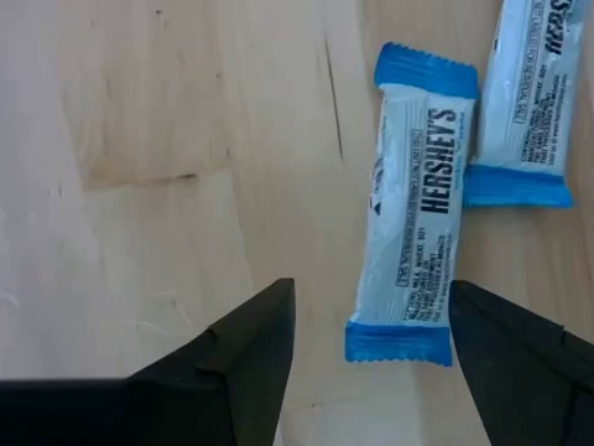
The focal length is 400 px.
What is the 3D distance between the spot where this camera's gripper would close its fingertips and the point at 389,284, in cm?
0.9

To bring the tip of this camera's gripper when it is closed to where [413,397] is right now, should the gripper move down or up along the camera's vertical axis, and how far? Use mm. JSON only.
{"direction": "down", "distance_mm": 38}

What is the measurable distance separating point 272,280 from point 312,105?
0.179 feet

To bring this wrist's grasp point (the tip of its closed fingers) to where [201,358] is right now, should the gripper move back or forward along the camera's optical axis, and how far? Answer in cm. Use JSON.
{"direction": "back", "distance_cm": 4.2}

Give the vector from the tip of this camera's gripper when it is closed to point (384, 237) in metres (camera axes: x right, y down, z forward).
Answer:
(0.004, -0.016, 0.006)

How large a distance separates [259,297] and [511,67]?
0.321ft

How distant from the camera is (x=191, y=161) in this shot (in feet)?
0.40

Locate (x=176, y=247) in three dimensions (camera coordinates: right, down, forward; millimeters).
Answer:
(-36, 7, 125)

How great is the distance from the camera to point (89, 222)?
0.12 metres

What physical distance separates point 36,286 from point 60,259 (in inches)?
0.42

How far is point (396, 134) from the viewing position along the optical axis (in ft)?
0.37

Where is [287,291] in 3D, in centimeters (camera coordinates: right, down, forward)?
(-0.2, 1.7, 9.7)

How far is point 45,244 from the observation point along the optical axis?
124mm

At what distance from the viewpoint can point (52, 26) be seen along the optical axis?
12.0 cm

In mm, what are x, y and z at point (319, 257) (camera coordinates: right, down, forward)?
(7, 11, 125)

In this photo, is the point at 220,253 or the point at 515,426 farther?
the point at 220,253

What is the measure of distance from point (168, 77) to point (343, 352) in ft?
0.32

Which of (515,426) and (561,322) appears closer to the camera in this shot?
(515,426)

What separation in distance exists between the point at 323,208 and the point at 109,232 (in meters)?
0.06

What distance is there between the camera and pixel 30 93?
121mm

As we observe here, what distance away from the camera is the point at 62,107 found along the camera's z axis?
0.398ft

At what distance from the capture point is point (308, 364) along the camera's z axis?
128 millimetres

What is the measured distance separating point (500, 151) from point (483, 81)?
0.02 m

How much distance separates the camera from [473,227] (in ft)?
0.41
